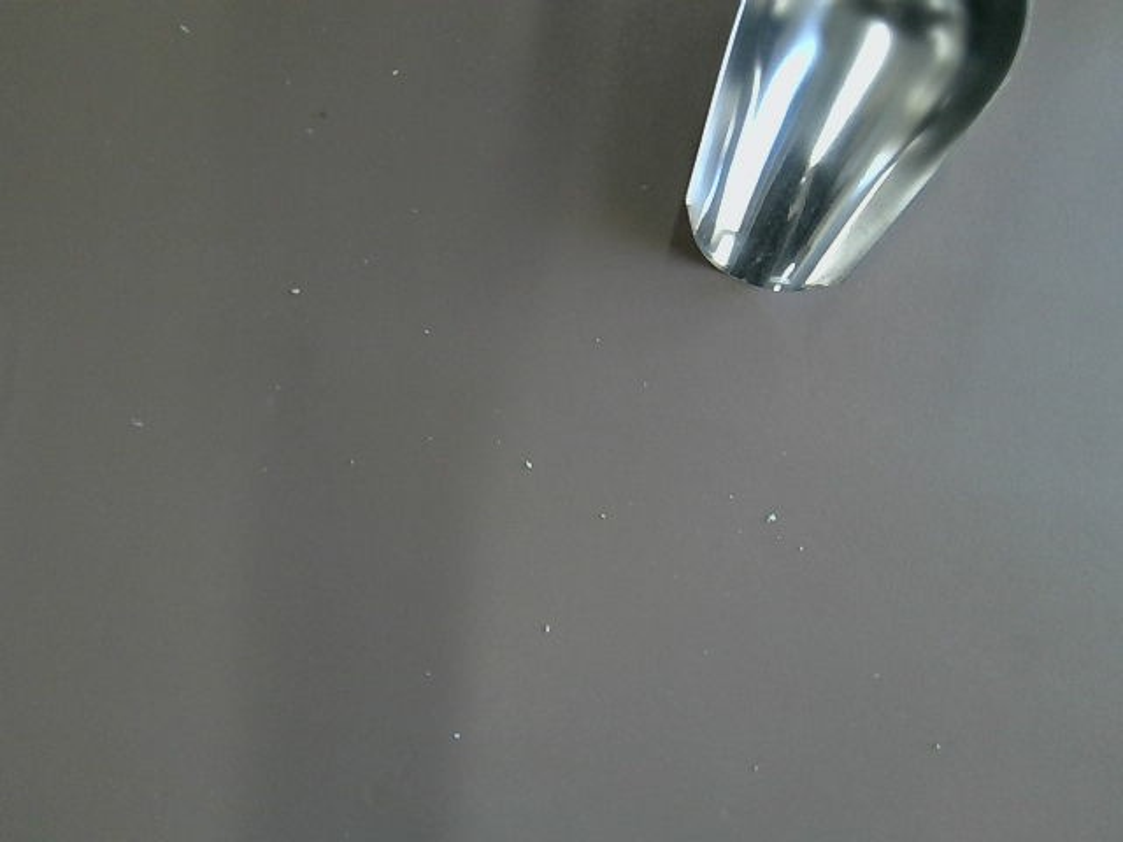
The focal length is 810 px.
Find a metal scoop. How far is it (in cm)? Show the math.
Location: (844, 141)
Endpoints: (712, 93), (944, 157)
Size in the image = √((944 − 712)² + (157 − 93)²) = 241 px
True size ≈ 8.8 cm
Distance = focal length × true size ÷ size in the image = 810 × 8.8 ÷ 241 = 29.6 cm
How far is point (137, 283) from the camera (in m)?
0.327
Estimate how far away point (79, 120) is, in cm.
32.3
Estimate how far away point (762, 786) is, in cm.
34.2
